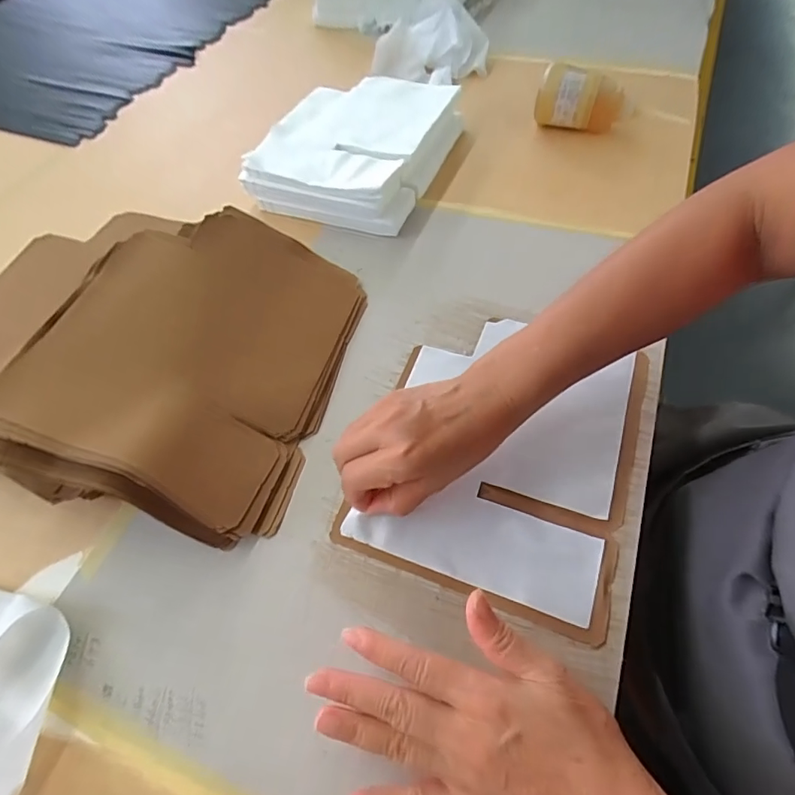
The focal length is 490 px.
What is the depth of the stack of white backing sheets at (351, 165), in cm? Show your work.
Opposite edges: (242, 157), (446, 157)
Real span ≈ 24.7 cm
Span in the image = 446 − 242 = 204 px
Distance = focal length × real span ÷ span in the image = 490 × 24.7 ÷ 204 = 59.3 cm
